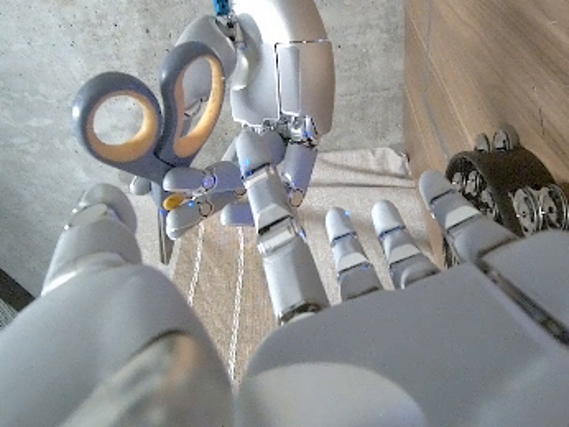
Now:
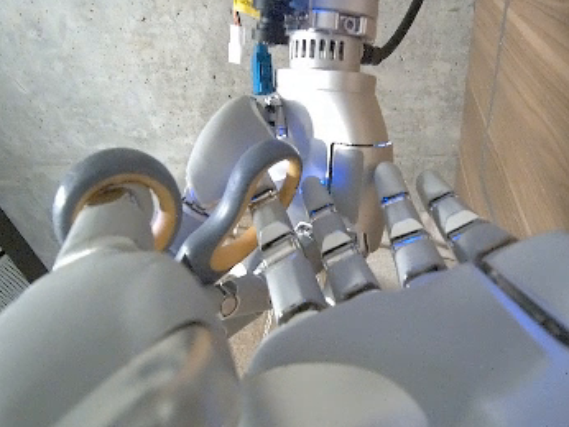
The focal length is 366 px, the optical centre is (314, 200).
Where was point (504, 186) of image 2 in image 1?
[446, 103]
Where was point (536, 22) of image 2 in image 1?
out of view
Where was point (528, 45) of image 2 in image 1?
out of view
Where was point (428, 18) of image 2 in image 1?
out of view
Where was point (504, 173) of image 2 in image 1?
[445, 91]
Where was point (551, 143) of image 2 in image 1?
[483, 50]
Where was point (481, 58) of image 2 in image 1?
out of view
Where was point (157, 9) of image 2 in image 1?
out of view
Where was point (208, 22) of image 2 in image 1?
out of view
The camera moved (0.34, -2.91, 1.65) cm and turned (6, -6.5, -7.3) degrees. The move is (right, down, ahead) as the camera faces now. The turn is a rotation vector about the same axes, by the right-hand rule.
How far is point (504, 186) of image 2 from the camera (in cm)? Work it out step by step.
In image 1: (446, 103)
Lens distortion: small, but non-square pixels can throw off triangulation
Depth: about 53.3 cm
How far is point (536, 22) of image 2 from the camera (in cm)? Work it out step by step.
In image 1: out of view, so can't triangulate
Depth: about 41.1 cm
